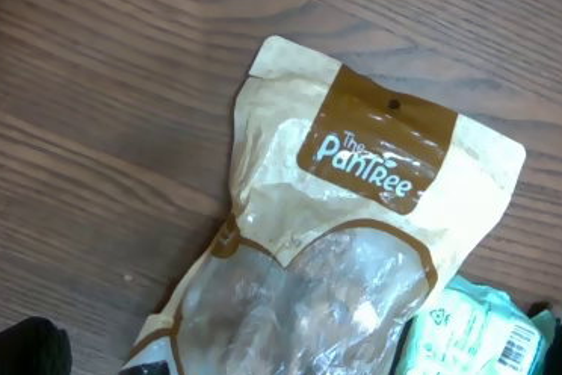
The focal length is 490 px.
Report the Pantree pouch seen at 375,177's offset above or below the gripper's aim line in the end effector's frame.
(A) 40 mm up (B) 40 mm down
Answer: B
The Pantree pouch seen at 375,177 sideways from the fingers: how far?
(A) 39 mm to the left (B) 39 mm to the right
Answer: B
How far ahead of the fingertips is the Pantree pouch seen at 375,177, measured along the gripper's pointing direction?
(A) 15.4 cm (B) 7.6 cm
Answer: A
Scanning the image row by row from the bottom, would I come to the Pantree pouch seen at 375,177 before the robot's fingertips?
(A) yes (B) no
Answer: B
